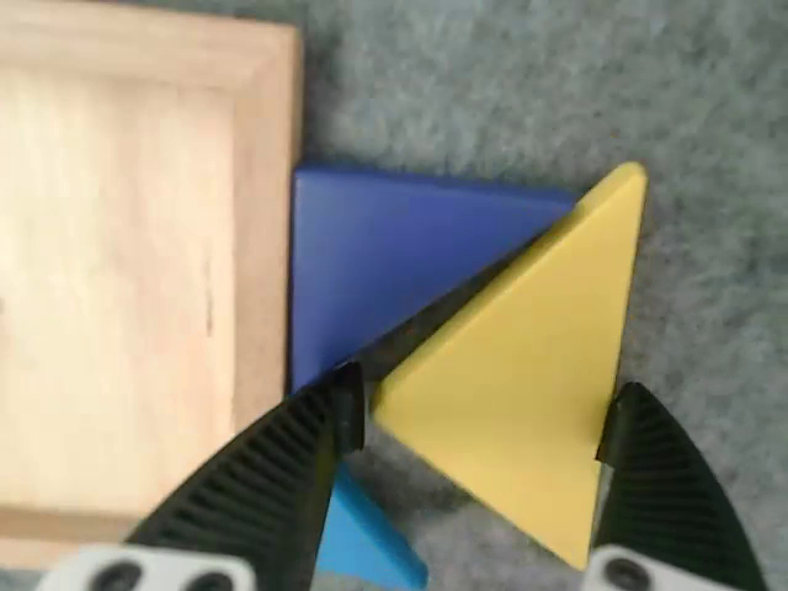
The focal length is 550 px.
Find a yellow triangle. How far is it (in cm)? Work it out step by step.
Position in the image: (499, 400)
Endpoints: (432, 338), (615, 367)
Apparent size = √((615 - 432)² + (367 - 338)²) = 185 px
Physical size ≈ 3.9 cm
Depth = focal length · physical size / apparent size = 550 · 3.9 / 185 = 11.6 cm
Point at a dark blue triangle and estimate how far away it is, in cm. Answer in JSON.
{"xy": [384, 243], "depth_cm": 10.9}
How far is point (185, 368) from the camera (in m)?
0.126
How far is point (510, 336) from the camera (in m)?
0.115
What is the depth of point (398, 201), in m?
0.105
